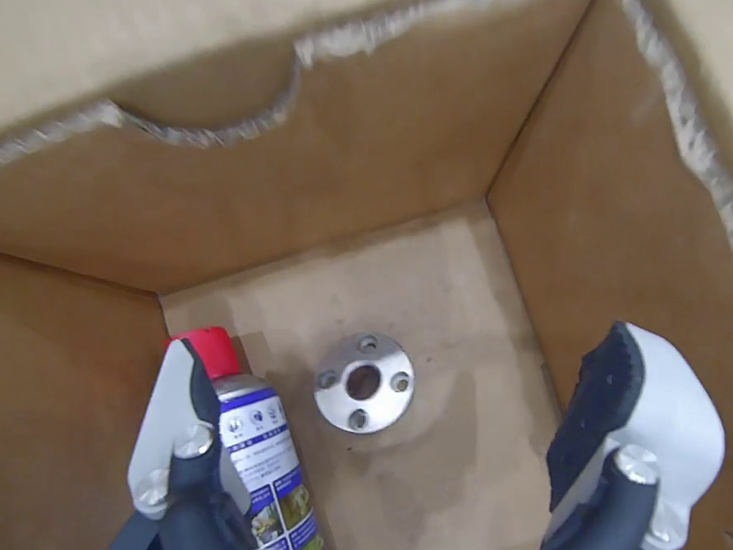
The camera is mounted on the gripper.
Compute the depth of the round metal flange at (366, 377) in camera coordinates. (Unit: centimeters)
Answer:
Approximately 23.4 cm.
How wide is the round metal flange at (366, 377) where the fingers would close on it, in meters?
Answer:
roughly 0.059 m
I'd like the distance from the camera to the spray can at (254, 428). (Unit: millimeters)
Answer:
180 mm.
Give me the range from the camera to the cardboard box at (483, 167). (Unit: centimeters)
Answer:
Maybe 19.1 cm.
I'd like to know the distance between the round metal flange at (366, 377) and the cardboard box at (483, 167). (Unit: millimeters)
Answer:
Looks like 132 mm.
